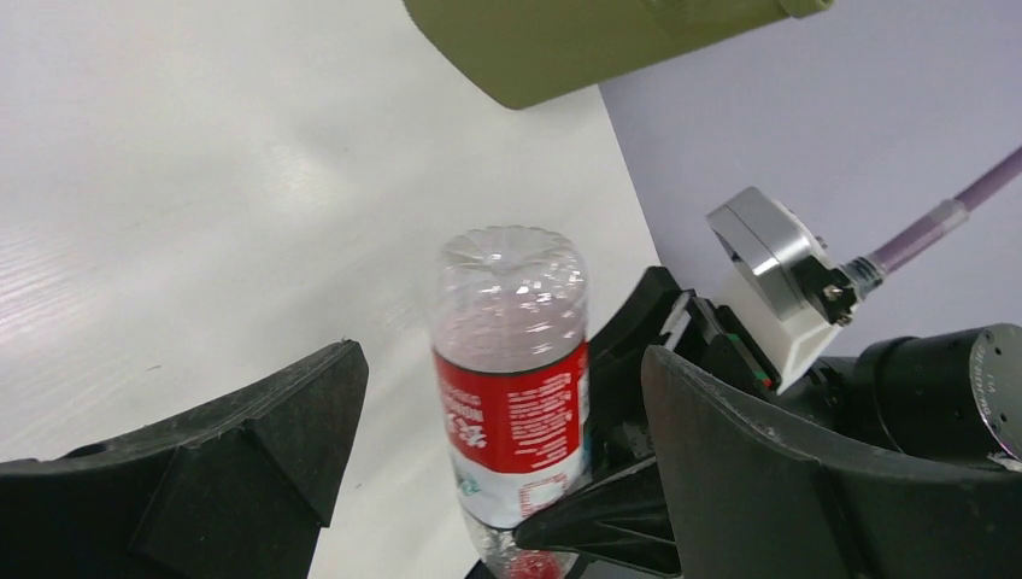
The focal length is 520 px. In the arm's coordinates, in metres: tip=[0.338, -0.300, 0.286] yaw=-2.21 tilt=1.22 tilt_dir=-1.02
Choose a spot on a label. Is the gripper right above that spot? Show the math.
Label: pixel (512, 413)
Where the gripper would land: (215, 367)
Error right in the picture ≈ 0.041 m
Error up in the picture ≈ -0.020 m
Picture right, in the arm's axes = (cos(yaw), sin(yaw)) = (cos(-2.21), sin(-2.21)) = (-0.597, -0.803)
Picture up, in the arm's axes = (-sin(yaw), cos(yaw)) = (0.803, -0.597)
Move = error right × picture right + error up × picture up = 0.041 × (-0.597, -0.803) + (-0.020) × (0.803, -0.597) = (-0.041, -0.021) m
Target = tip + move = (0.338, -0.300) + (-0.041, -0.021) = (0.297, -0.321) m
Length of the move = √((-0.041)² + (-0.021)²) = 0.046 m
Lined up (within 0.02 m)? 0.046 ≥ 0.02, so no
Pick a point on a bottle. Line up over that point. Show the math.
Bottle: pixel (509, 304)
Where the gripper would land: (215, 367)
Error right in the picture ≈ 0.028 m
Error up in the picture ≈ 0.019 m
Picture right, in the arm's axes = (cos(yaw), sin(yaw)) = (cos(-2.21), sin(-2.21)) = (-0.597, -0.803)
Picture up, in the arm's axes = (-sin(yaw), cos(yaw)) = (0.803, -0.597)
Move = error right × picture right + error up × picture up = 0.028 × (-0.597, -0.803) + 0.019 × (0.803, -0.597) = (-0.001, -0.034) m
Target = tip + move = (0.338, -0.300) + (-0.001, -0.034) = (0.337, -0.334) m
Length of the move = √((-0.001)² + (-0.034)²) = 0.034 m
Lined up to begin with (within 0.02 m)? 0.034 ≥ 0.02, so no
